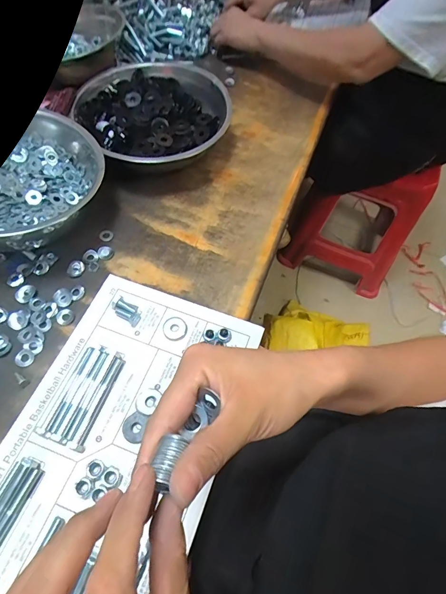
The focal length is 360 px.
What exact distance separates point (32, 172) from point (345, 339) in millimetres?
916

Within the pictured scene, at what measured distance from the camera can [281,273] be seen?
1392mm

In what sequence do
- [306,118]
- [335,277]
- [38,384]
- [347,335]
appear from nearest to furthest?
[38,384]
[306,118]
[347,335]
[335,277]

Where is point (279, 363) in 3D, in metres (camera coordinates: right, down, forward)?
(0.035, 0.041, 0.220)

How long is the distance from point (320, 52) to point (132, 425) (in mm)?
719

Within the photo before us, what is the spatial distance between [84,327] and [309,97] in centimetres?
65.7

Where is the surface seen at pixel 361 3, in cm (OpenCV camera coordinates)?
(35.8, -76.0, 92.6)

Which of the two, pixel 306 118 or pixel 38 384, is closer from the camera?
pixel 38 384

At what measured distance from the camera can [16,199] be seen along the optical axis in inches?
20.17

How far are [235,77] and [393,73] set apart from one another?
0.340 m

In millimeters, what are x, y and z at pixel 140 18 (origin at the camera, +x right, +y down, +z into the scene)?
(-172, -581, 747)

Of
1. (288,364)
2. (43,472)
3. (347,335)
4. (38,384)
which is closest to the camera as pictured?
(288,364)

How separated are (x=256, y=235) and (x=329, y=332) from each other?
615mm

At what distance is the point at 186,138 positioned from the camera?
613 millimetres

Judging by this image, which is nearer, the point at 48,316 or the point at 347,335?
the point at 48,316

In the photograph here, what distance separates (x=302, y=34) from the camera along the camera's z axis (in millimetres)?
674

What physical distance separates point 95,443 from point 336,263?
3.689 feet

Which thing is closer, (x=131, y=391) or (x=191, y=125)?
(x=131, y=391)

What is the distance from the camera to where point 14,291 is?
1.568ft

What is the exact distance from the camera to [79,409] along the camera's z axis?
406mm

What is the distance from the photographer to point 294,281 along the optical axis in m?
1.392

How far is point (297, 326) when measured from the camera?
40.37 inches

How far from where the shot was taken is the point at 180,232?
21.35 inches
